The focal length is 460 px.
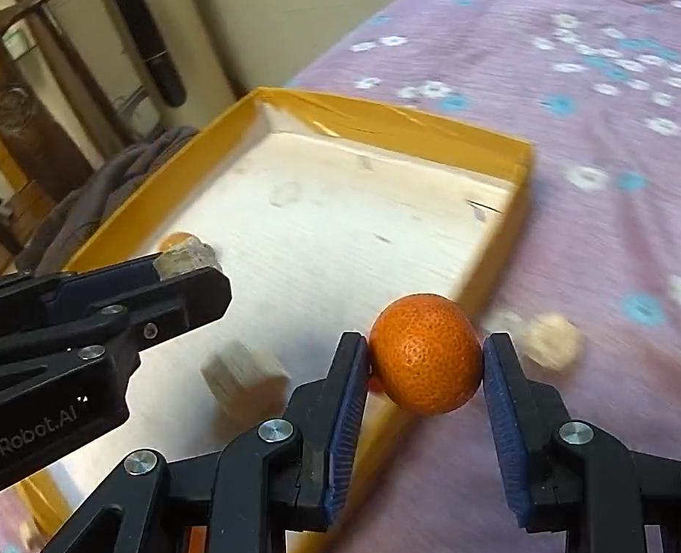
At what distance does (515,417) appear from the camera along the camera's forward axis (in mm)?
81

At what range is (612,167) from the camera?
0.246m

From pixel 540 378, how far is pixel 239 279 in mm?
180

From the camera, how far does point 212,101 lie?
1.854m

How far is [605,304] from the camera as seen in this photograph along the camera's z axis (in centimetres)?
19.8

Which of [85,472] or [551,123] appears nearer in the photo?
[85,472]

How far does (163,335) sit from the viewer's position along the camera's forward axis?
0.130 meters

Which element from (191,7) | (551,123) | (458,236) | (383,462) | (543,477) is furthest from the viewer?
(191,7)

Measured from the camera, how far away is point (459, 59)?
1.217 ft

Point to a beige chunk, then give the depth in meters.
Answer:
(554, 339), 0.186 meters

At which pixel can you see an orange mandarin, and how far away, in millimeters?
(424, 353), 107 millimeters

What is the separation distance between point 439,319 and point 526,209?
0.163 m

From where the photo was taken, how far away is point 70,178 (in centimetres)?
81.8

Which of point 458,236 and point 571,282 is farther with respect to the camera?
point 458,236

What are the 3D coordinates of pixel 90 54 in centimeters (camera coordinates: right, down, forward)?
(-112.0, -89.0, 157.0)

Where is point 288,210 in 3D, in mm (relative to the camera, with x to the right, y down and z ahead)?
(-36, -44, 302)

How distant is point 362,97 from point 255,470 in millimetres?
363

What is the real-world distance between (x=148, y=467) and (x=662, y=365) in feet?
0.660

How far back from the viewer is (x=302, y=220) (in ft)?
0.962
